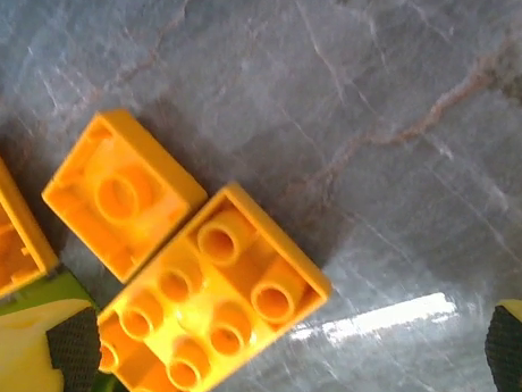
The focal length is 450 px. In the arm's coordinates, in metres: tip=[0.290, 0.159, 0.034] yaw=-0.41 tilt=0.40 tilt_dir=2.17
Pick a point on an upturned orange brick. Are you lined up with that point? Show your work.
Upturned orange brick: pixel (208, 299)
Where the gripper would land: (293, 318)
Error right in the picture ≈ -0.020 m
Error up in the picture ≈ 0.000 m
Picture right, in the arm's axes = (cos(yaw), sin(yaw)) = (cos(-0.41), sin(-0.41)) = (0.917, -0.399)
Picture up, in the arm's axes = (-sin(yaw), cos(yaw)) = (0.399, 0.917)
Move = error right · picture right + error up · picture up = -0.020 · (0.917, -0.399) + 0.000 · (0.399, 0.917) = (-0.018, 0.008) m
Goal = tip + move = (0.290, 0.159) + (-0.018, 0.008) = (0.272, 0.167) m
Length of the move = √((-0.018)² + 0.008²) = 0.01970 m
Lined up (within 0.02 m)? 0.01970 < 0.02, so yes
